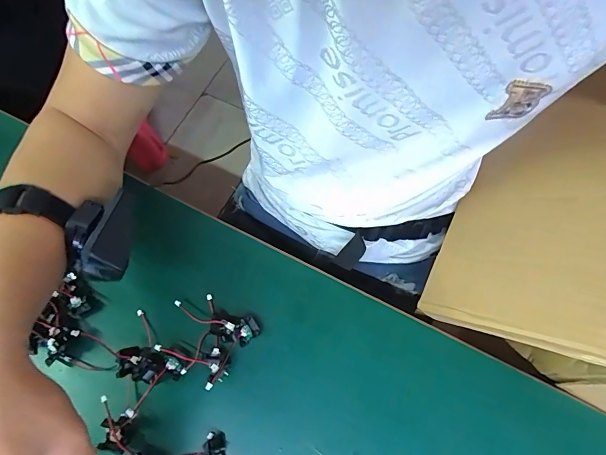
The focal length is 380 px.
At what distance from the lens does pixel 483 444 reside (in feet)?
1.117

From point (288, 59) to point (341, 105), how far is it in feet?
0.182

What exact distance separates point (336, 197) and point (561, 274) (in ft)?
0.733

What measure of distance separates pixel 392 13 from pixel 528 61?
10.5 centimetres

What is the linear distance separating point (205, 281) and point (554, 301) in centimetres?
30.7

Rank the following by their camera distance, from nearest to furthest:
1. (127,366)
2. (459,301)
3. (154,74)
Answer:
1. (154,74)
2. (127,366)
3. (459,301)

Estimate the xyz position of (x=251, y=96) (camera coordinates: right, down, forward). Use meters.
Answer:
(-0.043, -0.109, 0.315)

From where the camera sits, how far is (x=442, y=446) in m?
0.332

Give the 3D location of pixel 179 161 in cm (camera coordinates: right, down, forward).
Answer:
(-40.4, -21.5, 123.0)

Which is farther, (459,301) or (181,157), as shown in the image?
(181,157)

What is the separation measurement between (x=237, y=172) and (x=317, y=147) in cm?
88.2

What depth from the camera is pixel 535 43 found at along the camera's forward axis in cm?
24.6

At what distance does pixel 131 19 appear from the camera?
264mm

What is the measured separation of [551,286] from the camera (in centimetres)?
32.0

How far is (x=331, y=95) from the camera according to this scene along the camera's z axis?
303 mm

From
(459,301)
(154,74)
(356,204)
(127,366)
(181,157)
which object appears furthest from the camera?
(181,157)

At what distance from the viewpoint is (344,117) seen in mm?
317

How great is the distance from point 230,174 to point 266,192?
728 mm

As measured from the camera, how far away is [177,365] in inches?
13.06

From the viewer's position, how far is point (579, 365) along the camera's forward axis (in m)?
0.321

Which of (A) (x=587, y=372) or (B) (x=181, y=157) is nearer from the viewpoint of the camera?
(A) (x=587, y=372)

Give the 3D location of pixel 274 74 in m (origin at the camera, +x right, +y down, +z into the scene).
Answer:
(-0.022, -0.120, 0.296)

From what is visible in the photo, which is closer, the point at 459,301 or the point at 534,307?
the point at 534,307
